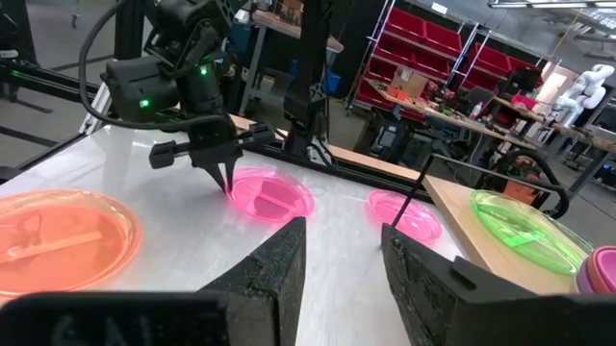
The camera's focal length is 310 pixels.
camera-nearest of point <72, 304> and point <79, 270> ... point <72, 304>
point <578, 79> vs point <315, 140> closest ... point <315, 140>
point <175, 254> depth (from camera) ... 14.2 in
